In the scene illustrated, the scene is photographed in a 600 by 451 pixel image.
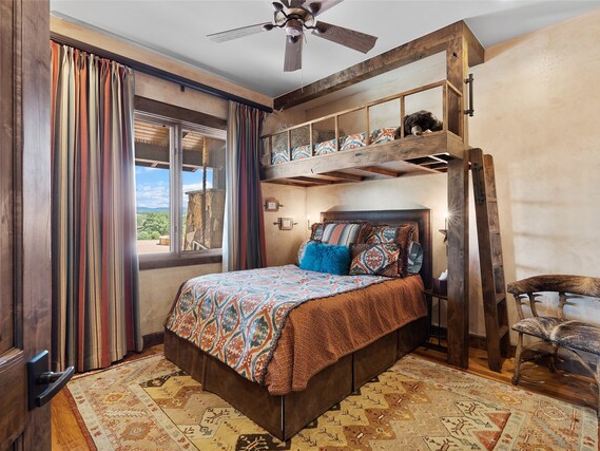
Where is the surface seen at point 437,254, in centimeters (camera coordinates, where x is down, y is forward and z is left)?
(32, 344, -153)

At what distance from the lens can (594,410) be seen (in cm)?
198

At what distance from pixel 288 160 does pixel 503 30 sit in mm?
2450

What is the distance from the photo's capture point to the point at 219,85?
390 cm

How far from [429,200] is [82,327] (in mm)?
3615

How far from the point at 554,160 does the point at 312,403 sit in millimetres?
2831

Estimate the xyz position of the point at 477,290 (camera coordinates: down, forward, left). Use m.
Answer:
(0.67, 3.13, -1.81)

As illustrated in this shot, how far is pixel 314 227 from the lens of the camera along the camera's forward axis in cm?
414

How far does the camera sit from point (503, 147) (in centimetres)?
297

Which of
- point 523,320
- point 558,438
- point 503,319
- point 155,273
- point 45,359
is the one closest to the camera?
point 45,359

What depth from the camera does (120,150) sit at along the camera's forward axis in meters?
3.01

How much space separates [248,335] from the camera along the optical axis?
6.62 ft

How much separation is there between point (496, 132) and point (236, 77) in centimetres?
300

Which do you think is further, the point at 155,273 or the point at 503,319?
the point at 155,273

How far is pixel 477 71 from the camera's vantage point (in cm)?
314

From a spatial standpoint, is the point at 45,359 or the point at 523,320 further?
the point at 523,320

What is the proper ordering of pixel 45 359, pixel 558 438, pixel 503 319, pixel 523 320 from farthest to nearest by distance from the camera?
pixel 503 319 > pixel 523 320 > pixel 558 438 > pixel 45 359

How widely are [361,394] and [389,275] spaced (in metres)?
1.13

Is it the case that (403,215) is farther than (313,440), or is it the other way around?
(403,215)

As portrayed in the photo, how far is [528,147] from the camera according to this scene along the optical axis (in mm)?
2813

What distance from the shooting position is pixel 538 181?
2.76 metres

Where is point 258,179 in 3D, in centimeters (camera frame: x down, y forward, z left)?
(-60, 409, 53)

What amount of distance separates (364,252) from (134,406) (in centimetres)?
227
